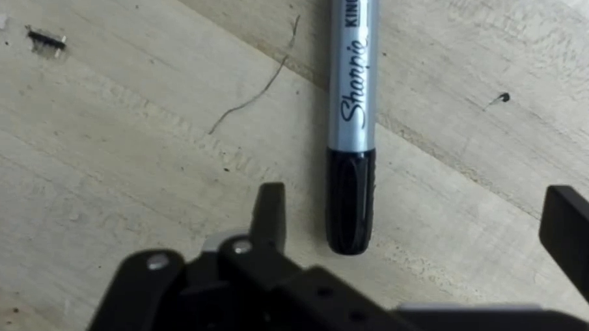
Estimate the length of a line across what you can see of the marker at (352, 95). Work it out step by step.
True size ≈ 1.9 cm
Edge pixels: (329, 94), (374, 96)
Apparent size = √((374 − 329)² + (96 − 94)²) = 45 px
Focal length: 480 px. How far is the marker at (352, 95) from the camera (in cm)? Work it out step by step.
Distance from the camera = focal length × true size ÷ apparent size = 480 × 1.9 ÷ 45 = 20.3 cm
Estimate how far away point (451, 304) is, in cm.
24.7
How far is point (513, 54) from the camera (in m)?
0.225
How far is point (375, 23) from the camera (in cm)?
20.3
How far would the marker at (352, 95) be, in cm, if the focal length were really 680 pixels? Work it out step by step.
Distance from the camera = focal length × true size ÷ apparent size = 680 × 1.9 ÷ 45 = 28.7 cm
